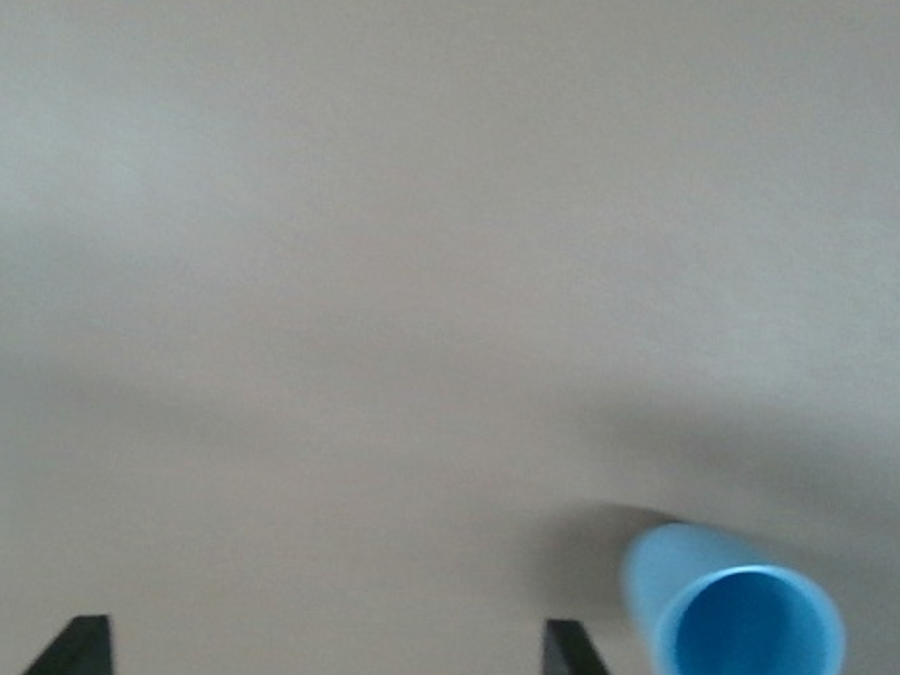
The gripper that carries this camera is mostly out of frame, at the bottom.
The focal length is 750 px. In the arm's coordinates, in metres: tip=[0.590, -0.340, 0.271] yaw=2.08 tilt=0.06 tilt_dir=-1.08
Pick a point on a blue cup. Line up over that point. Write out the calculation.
Blue cup: at (741, 629)
Where the gripper would land: (386, 449)
Offset right in the image ≈ 0.182 m
Offset up in the image ≈ -0.086 m
Image right, in the arm's axes = (cos(yaw), sin(yaw)) = (cos(2.08), sin(2.08)) = (-0.487, 0.873)
Image up, in the arm's axes = (-sin(yaw), cos(yaw)) = (-0.873, -0.487)
Move = offset right × image right + offset up × image up = 0.182 × (-0.487, 0.873) + (-0.086) × (-0.873, -0.487) = (-0.014, 0.201) m
New position = tip + move = (0.590, -0.340) + (-0.014, 0.201) = (0.576, -0.139) m
Distance to move = √((-0.014)² + 0.201²) = 0.201 m
Lined up before the move (within 0.02 m)? 0.201 ≥ 0.02, so no
